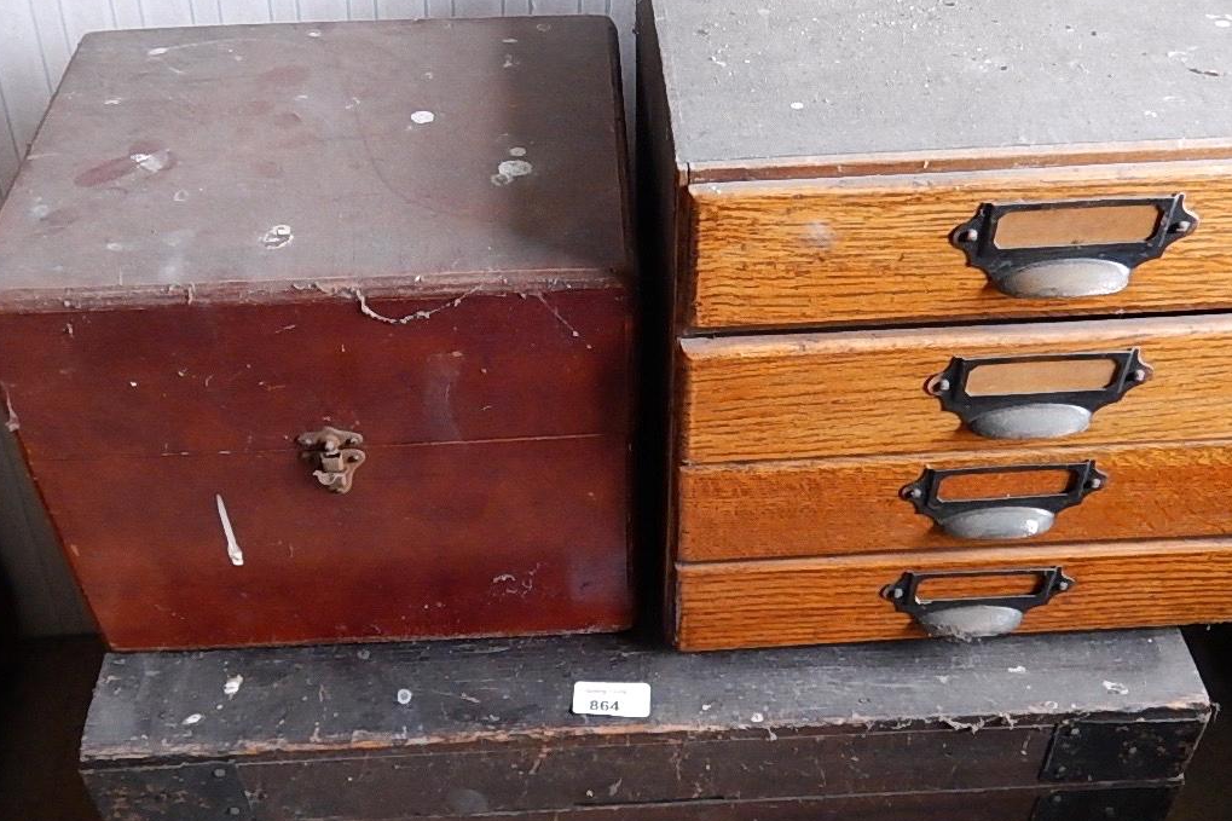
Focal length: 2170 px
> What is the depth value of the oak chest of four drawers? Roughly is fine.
about 100 centimetres
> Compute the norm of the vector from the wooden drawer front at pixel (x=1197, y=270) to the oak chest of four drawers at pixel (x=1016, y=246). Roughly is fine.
about 9 centimetres
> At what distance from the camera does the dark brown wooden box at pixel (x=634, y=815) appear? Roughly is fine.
about 123 centimetres
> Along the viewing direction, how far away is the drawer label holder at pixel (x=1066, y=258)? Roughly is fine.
about 100 centimetres
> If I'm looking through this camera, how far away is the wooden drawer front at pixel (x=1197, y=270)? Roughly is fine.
about 102 centimetres
